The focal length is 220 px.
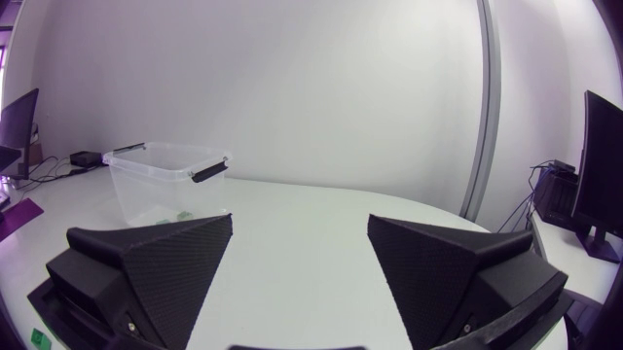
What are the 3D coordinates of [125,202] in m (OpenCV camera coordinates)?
(-0.411, 0.090, 0.385)

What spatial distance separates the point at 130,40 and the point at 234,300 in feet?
3.723

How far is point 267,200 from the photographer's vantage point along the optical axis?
0.659 metres

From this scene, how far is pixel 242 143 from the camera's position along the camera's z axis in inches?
31.38

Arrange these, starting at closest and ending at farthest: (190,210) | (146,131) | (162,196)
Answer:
(162,196) < (190,210) < (146,131)

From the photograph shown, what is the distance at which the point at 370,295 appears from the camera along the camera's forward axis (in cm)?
31.0

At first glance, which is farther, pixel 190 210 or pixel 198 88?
pixel 198 88

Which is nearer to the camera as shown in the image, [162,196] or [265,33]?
[162,196]

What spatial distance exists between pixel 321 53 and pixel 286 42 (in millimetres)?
129

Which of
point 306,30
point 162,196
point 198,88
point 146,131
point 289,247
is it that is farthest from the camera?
point 146,131

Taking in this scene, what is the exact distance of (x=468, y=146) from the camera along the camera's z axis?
0.747 metres

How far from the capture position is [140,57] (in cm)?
70.8

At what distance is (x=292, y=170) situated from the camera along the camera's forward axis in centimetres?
81.6

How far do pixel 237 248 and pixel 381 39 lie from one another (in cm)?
78.2

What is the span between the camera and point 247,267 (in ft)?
1.187

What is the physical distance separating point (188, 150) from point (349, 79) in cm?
55.9

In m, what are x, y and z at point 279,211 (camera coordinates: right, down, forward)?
(-0.063, 0.131, 0.596)

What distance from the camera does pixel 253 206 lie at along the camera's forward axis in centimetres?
61.1

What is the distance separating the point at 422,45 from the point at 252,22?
63.4cm

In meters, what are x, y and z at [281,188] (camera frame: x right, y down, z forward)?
(-0.073, 0.085, 0.771)

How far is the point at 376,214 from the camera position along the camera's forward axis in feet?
2.008

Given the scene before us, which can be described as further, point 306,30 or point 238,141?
point 238,141

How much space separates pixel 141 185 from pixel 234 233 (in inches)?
9.05
